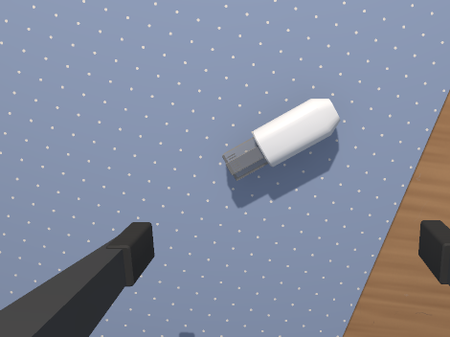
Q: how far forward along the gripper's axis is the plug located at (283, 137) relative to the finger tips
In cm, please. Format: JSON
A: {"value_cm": 3.4}
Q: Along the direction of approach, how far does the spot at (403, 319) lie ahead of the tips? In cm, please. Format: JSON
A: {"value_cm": 5.1}
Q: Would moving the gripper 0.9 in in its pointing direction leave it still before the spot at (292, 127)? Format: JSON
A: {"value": true}
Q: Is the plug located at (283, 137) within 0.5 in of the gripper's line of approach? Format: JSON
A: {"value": false}
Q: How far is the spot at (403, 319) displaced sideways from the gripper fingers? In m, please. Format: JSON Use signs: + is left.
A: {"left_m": -0.056}
